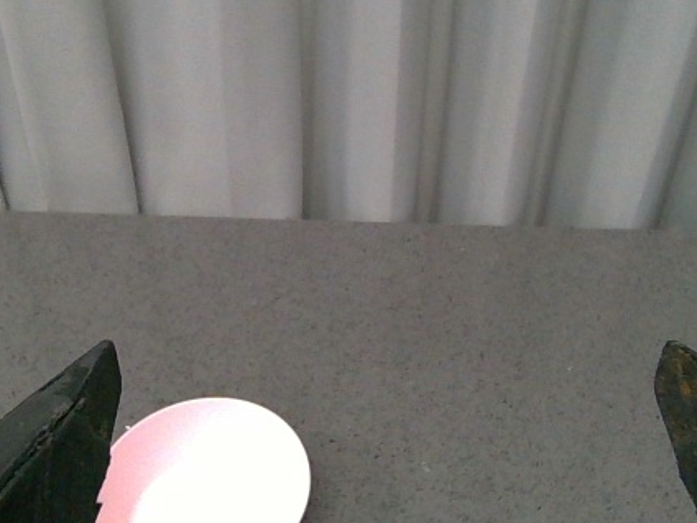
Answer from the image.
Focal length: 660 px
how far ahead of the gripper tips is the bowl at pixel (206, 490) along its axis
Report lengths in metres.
About 0.190 m along the axis.
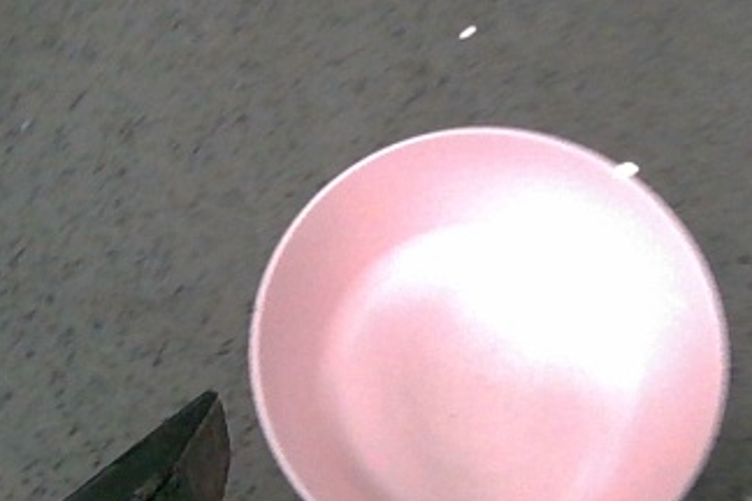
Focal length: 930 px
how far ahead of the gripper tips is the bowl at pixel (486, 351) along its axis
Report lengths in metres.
About 0.140 m along the axis.
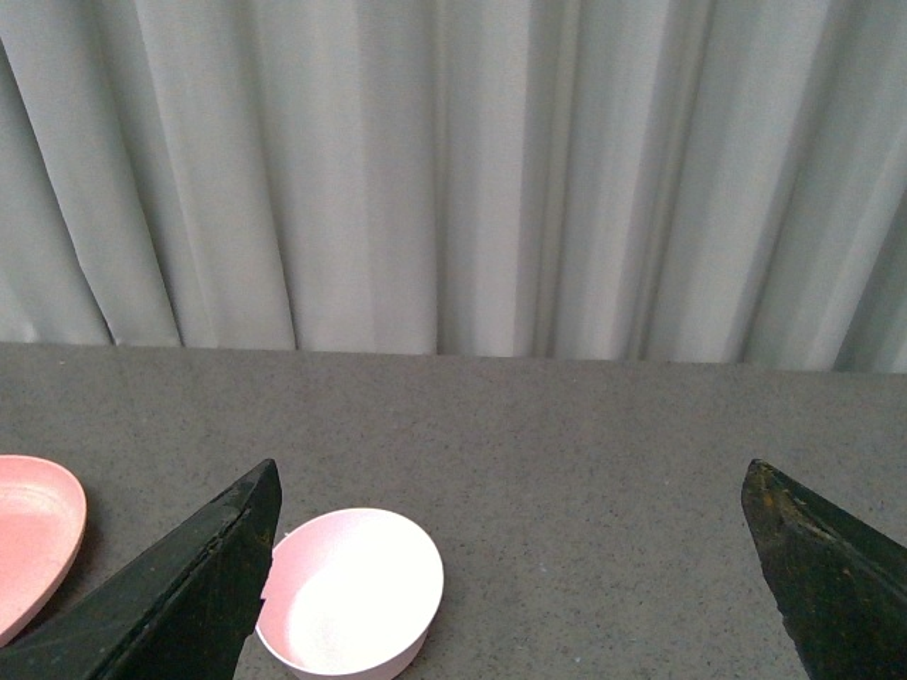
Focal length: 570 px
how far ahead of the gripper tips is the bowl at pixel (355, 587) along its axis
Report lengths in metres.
About 0.191 m along the axis.
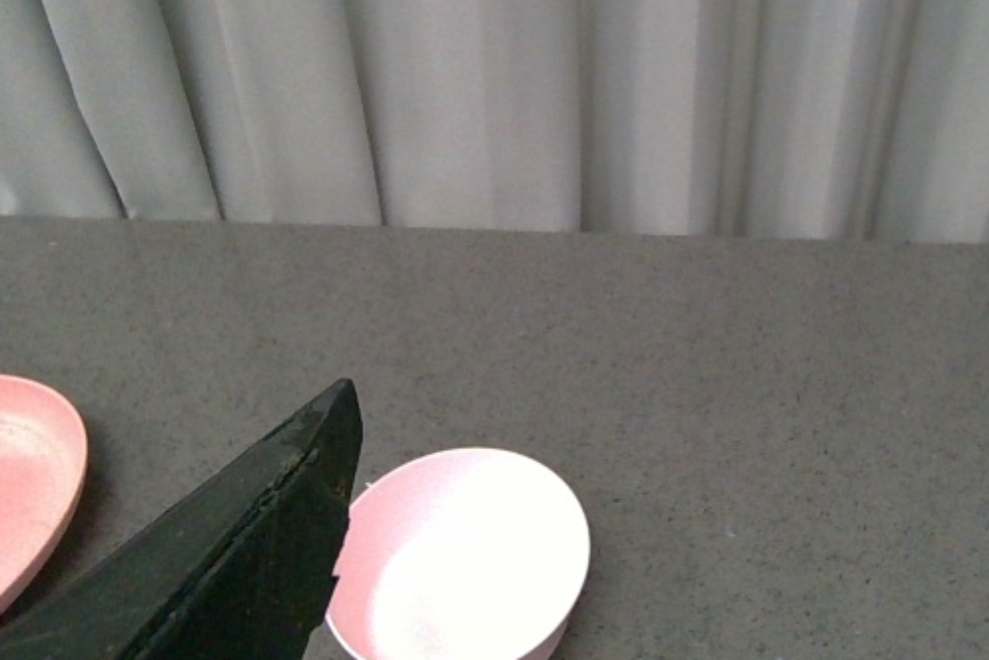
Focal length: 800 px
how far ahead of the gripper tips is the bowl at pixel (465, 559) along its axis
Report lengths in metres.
About 0.191 m along the axis.
